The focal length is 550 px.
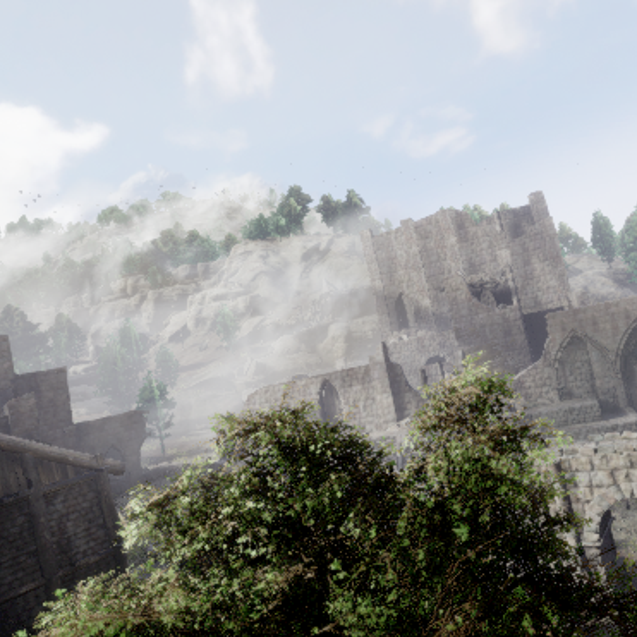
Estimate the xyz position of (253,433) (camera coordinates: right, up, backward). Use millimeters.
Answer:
(-924, -1678, -8394)

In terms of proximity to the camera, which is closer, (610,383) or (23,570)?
(23,570)

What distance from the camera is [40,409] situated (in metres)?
43.9

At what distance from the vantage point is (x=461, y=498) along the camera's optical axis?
5.34 metres

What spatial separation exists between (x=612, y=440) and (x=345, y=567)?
14817 mm

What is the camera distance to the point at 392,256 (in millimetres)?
61433

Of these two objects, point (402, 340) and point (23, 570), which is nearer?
point (23, 570)

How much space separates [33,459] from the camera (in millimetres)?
20645

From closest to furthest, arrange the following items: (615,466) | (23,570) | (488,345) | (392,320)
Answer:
(615,466) → (23,570) → (488,345) → (392,320)

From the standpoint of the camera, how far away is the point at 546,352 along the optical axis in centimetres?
3679

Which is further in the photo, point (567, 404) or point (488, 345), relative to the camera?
point (488, 345)

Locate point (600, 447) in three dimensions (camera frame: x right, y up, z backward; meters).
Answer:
(9.25, -4.15, -17.56)

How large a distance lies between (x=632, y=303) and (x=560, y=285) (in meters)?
20.9

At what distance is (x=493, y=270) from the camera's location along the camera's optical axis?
5321cm

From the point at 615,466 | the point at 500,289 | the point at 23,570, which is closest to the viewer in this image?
the point at 615,466

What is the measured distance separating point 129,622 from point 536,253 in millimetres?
56316

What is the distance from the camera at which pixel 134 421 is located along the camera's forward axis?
48739mm

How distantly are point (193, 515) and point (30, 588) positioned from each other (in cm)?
1472

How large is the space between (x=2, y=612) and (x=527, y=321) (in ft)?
151

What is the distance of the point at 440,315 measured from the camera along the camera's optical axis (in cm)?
5927

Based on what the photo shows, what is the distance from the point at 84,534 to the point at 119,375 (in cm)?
5394

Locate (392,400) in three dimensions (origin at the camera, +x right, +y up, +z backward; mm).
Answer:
(5655, -5964, -40805)

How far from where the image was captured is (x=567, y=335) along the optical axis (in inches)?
1414
